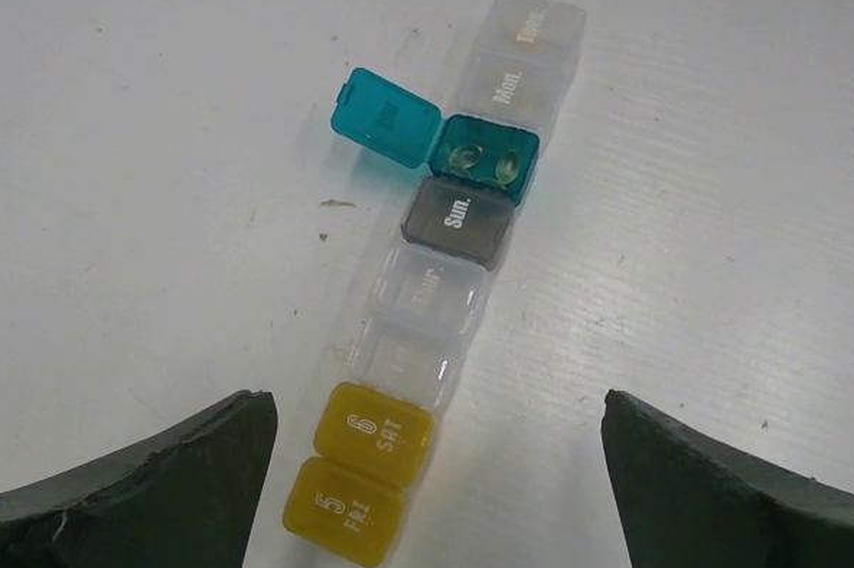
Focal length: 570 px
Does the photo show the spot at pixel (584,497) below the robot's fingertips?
Yes.
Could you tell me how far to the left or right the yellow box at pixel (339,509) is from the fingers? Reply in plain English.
Relative to the jaws, the side-to-side position of the yellow box at pixel (339,509) is 1.3 inches to the left.
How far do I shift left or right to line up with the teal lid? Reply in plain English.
The left-right offset of the teal lid with respect to the end effector is 0.9 inches to the left.
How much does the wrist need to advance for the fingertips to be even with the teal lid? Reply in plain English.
Only counting the approach direction, the teal lid is forward of the fingertip plane by 4.9 inches.
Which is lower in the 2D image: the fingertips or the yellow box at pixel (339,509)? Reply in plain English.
In the 2D image, the yellow box at pixel (339,509) appears lower than the fingertips.
